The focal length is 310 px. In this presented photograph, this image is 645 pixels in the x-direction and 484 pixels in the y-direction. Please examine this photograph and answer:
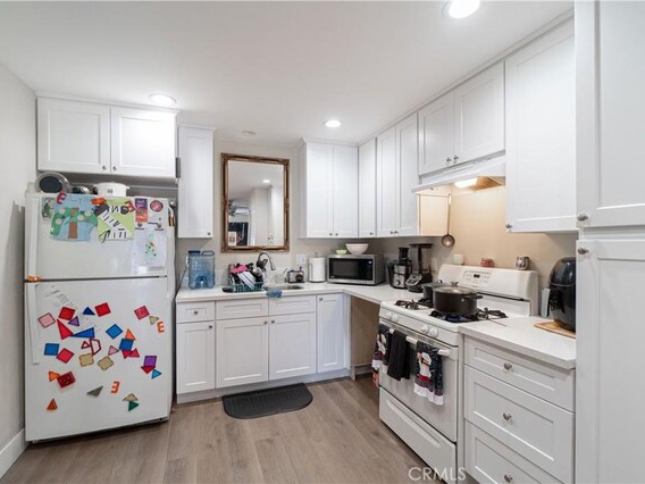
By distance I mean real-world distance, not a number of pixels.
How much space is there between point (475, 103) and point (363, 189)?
4.89ft

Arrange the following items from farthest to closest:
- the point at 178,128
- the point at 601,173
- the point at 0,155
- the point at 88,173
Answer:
the point at 178,128
the point at 88,173
the point at 0,155
the point at 601,173

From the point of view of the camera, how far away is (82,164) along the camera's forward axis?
2.28 meters

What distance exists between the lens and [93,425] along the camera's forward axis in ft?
6.77

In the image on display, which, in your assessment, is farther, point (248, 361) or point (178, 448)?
point (248, 361)

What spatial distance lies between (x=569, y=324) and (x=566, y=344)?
22 centimetres

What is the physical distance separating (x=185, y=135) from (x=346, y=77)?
65.4 inches

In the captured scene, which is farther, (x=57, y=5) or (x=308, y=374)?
(x=308, y=374)

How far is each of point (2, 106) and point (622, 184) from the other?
311 centimetres

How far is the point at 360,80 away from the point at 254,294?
187 centimetres

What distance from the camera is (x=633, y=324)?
1.00 meters

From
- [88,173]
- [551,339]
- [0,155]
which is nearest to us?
[551,339]

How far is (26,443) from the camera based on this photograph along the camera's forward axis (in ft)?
6.61

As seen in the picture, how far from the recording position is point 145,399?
2175mm

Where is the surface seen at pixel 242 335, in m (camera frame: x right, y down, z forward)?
(-0.69, 0.81, 2.65)

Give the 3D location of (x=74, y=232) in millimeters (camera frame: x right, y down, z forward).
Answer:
(-1627, -63, 2008)

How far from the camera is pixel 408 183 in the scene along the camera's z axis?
259 centimetres

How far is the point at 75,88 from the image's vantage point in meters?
2.13

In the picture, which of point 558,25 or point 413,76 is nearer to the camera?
point 558,25

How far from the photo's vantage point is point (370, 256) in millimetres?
3146

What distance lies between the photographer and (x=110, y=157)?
7.74 ft

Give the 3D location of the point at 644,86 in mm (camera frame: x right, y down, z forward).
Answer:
(1024, -493, 967)

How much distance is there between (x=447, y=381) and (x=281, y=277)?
2.10m
